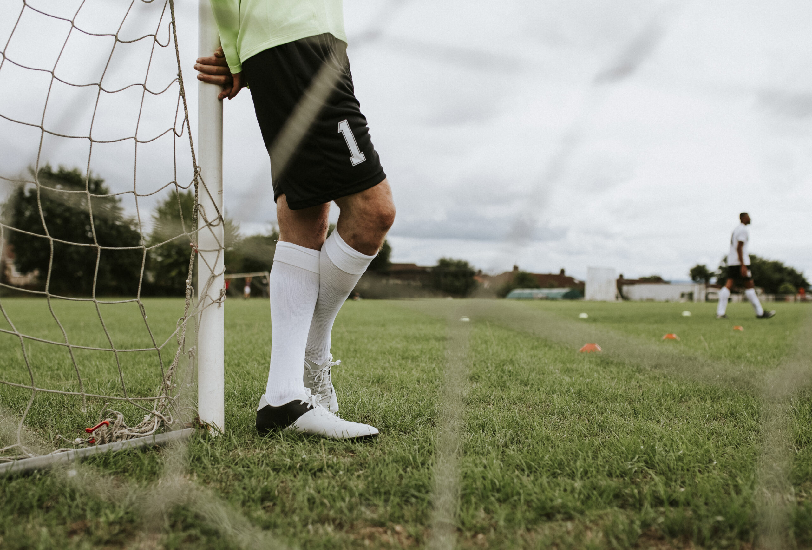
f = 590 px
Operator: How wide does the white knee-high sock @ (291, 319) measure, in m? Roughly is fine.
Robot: It's about 0.10 metres across.
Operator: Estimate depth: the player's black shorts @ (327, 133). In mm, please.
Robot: About 1293 millimetres.
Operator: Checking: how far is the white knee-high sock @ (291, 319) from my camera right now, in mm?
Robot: I'd say 1482 millimetres.
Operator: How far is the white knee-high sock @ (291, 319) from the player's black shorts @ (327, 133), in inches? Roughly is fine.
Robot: approx 19 inches
